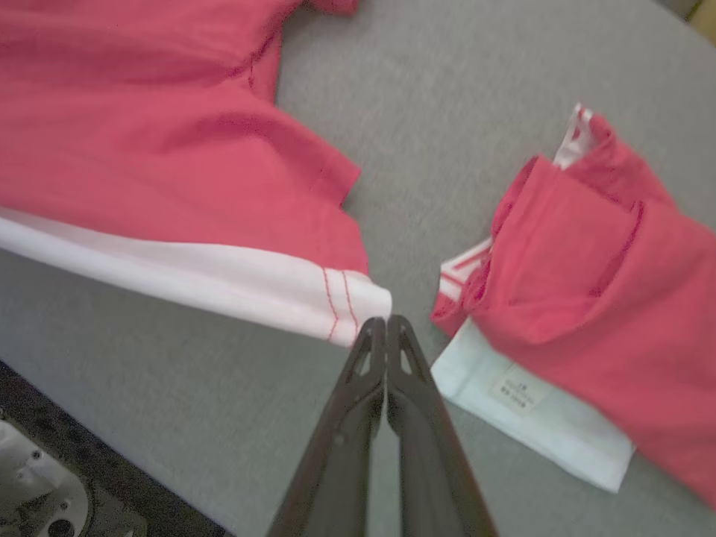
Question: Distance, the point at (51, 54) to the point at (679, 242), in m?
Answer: 0.338 m

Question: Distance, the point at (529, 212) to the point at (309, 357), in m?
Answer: 0.141 m

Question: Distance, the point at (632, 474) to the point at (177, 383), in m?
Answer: 0.272 m

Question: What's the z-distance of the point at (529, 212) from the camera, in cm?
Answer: 18.3 cm

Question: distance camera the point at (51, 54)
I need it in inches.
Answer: 7.9 in

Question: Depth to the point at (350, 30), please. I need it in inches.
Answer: 9.6 in

